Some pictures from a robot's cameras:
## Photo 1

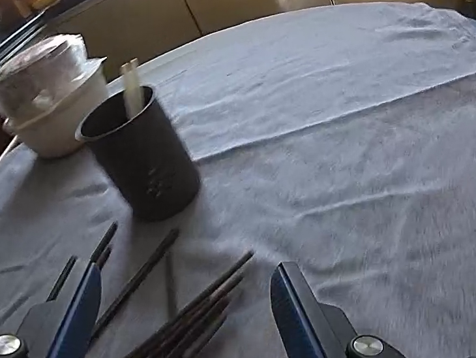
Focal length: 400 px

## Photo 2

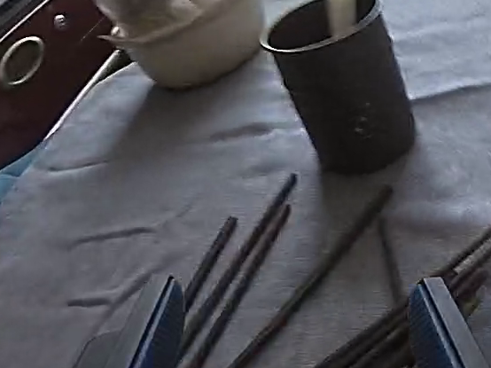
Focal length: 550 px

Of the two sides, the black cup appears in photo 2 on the right.
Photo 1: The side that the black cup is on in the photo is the left.
